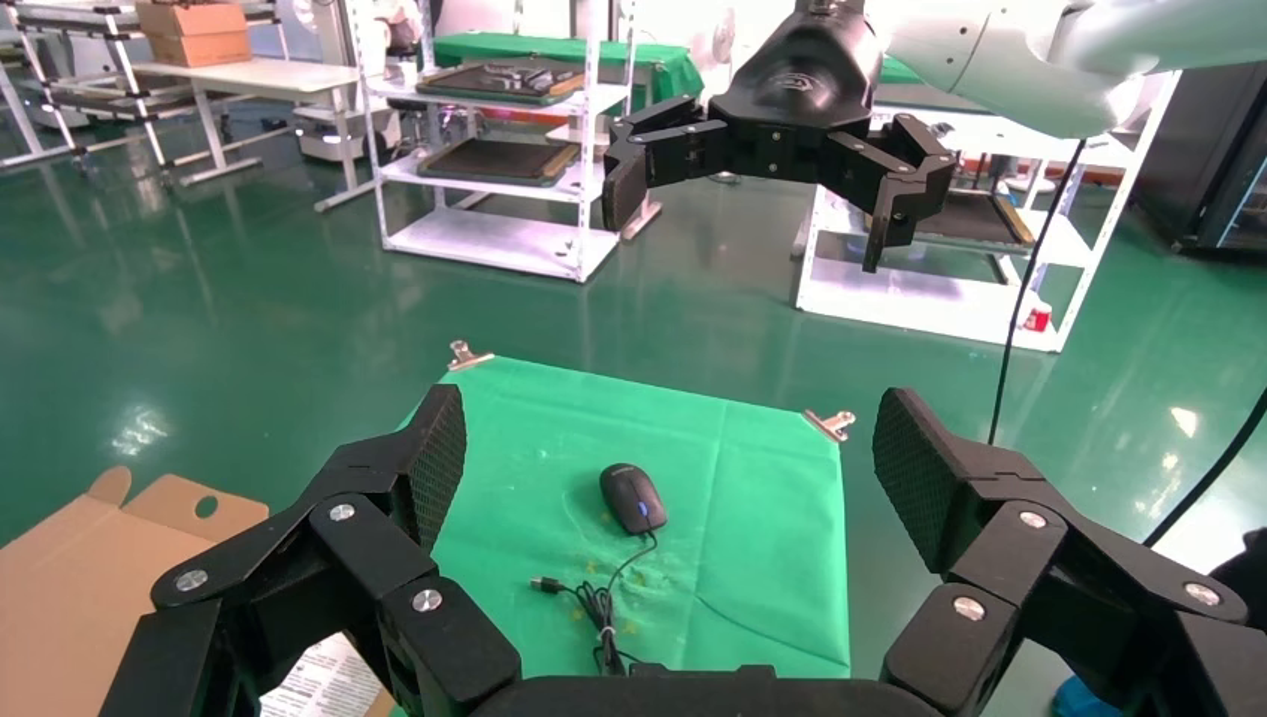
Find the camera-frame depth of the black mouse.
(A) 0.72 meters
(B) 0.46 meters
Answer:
(A)
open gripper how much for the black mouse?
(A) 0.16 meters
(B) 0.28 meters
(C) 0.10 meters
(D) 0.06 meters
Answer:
(D)
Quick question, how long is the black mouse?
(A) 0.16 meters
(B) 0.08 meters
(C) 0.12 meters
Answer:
(B)
